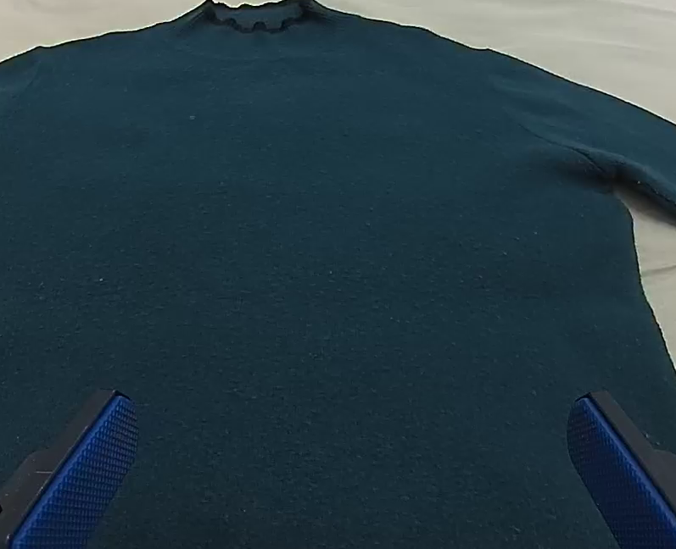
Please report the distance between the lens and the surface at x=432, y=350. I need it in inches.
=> The range from the camera to the surface at x=432, y=350 is 8.1in.
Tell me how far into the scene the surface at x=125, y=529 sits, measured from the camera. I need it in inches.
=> From the lens, the surface at x=125, y=529 is about 6.1in away.
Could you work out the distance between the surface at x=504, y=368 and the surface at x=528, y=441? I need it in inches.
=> The segment joining the surface at x=504, y=368 and the surface at x=528, y=441 has a length of 1.3in.
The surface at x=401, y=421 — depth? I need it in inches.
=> The camera is separated from the surface at x=401, y=421 by 7.3in.
